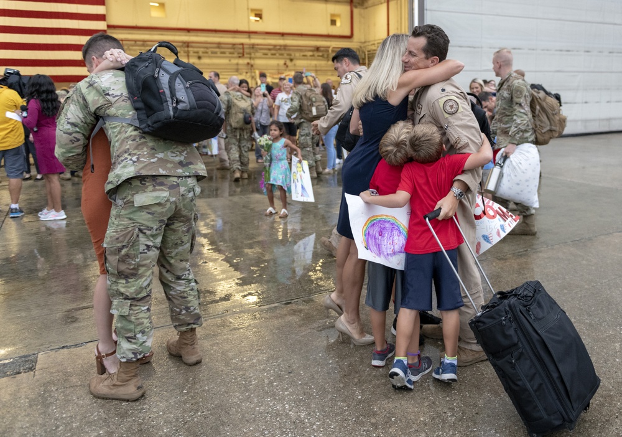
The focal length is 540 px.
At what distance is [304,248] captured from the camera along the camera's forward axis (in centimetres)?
538

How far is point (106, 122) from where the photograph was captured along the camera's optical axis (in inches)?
103

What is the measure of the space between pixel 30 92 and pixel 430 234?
18.5 ft

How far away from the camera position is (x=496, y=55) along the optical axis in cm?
557

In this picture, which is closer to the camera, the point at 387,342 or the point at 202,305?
the point at 387,342

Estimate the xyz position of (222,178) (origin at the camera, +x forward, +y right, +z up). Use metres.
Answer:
(9.80, -1.61, 0.73)

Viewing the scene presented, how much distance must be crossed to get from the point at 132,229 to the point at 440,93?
67.7 inches

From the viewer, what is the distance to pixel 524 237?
546 centimetres

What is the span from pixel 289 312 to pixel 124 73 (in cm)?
195

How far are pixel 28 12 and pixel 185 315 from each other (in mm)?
14178

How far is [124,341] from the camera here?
2.71 meters

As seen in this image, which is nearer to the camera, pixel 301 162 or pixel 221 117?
pixel 221 117

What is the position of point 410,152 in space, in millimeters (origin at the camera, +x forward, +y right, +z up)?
(2729, 505, 337)

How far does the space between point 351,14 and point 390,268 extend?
17.2m

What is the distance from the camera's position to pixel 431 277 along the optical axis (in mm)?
2781

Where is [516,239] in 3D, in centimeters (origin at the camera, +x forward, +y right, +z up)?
(540, 207, -21)

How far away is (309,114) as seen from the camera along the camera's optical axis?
9352mm

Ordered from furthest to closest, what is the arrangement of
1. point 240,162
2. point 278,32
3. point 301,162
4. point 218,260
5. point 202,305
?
point 278,32, point 240,162, point 301,162, point 218,260, point 202,305

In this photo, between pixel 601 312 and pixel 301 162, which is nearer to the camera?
pixel 601 312

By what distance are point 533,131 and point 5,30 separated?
1381 cm

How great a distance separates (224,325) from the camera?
3602 mm

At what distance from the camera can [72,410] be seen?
2664mm

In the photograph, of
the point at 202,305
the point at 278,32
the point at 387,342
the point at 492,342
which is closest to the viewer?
the point at 492,342
